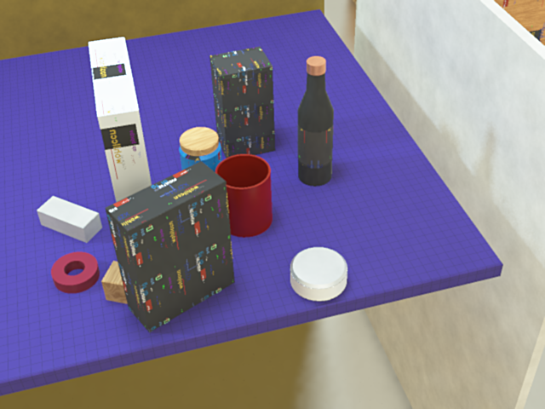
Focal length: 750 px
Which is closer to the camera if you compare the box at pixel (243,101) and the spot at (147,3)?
the box at pixel (243,101)
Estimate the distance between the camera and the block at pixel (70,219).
121 cm
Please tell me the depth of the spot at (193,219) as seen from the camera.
101 cm
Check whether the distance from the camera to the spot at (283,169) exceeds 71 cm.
yes
